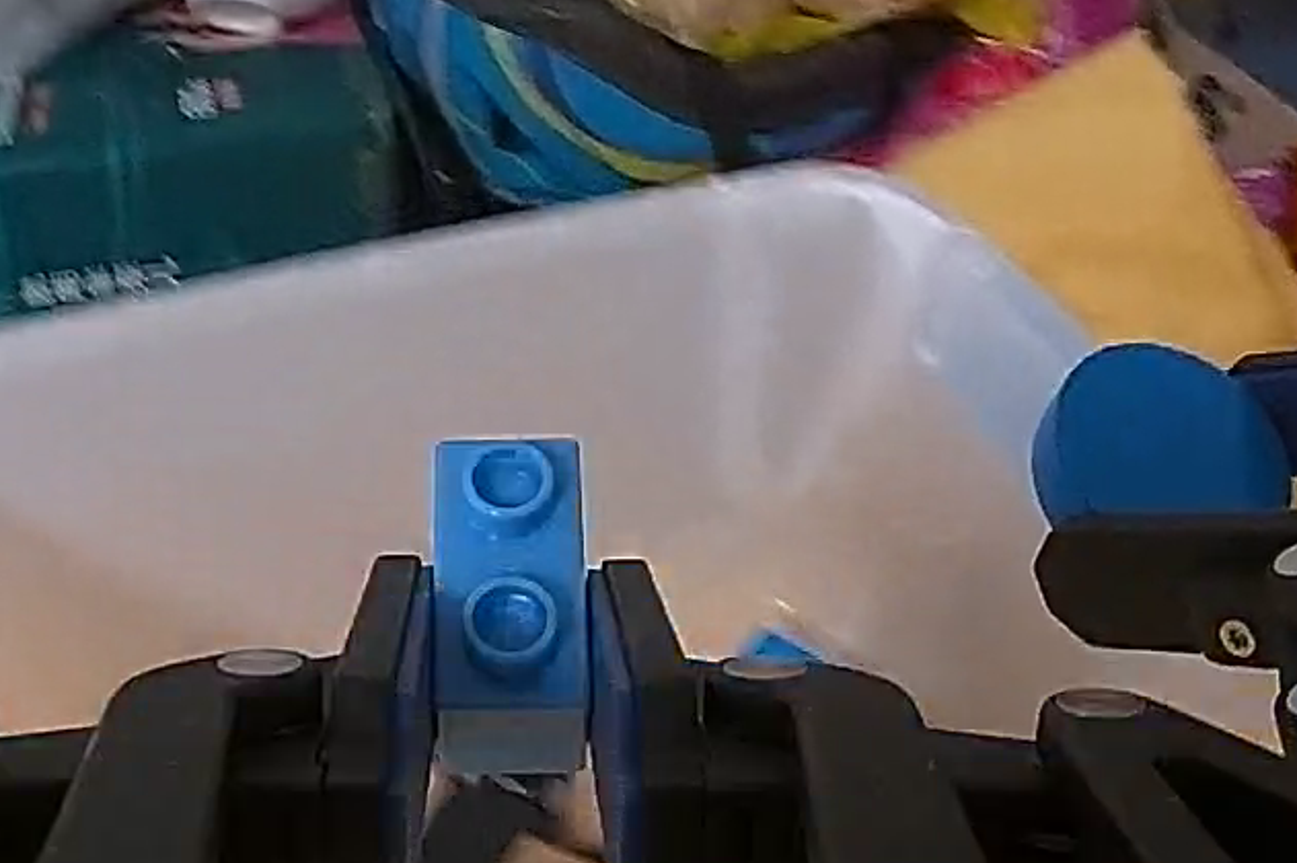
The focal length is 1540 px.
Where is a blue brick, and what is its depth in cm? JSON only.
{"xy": [504, 500], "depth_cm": 14.5}
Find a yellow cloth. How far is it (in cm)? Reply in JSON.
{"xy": [1086, 175], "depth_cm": 48.0}
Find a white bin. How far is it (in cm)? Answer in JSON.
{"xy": [800, 381], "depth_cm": 38.1}
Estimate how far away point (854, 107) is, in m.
0.572
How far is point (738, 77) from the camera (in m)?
0.556
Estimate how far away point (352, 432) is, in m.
0.345
